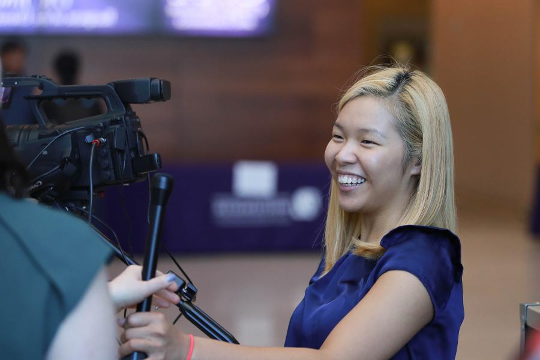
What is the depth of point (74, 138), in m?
3.765
